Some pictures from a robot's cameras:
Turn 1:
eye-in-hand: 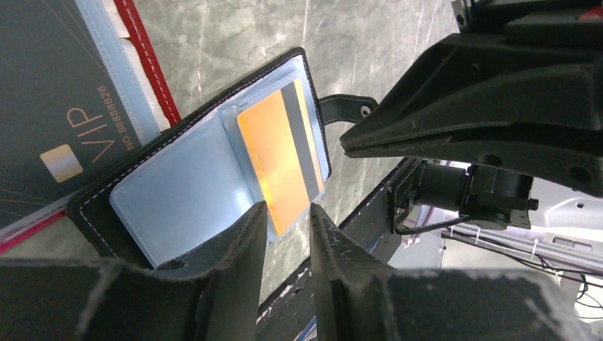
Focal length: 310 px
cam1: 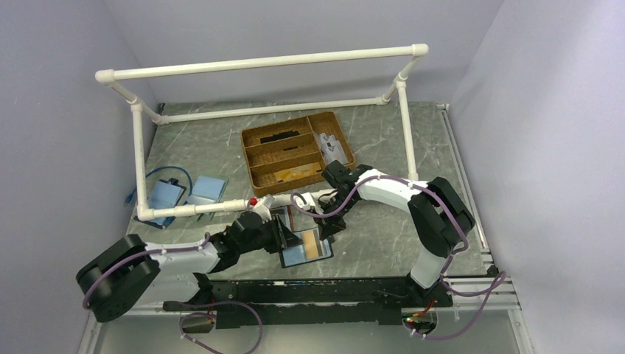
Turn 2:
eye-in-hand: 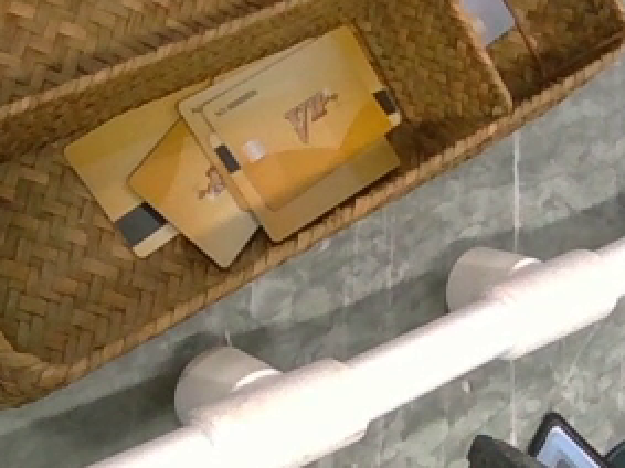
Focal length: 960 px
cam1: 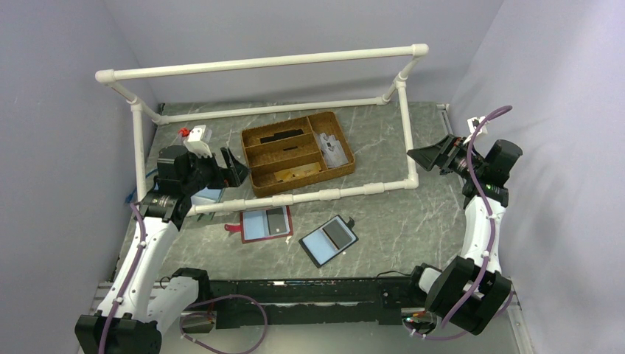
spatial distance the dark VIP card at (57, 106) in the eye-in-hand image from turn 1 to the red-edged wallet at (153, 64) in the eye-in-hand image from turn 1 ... 3.9cm.
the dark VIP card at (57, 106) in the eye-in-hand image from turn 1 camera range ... 9.6cm.
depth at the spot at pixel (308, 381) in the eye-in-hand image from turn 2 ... 34.3cm.
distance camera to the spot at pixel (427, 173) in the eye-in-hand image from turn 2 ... 41.1cm.
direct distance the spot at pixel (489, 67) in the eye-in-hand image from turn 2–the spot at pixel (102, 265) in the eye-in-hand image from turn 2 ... 18.7cm.
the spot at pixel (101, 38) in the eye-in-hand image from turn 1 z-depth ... 10.3cm.
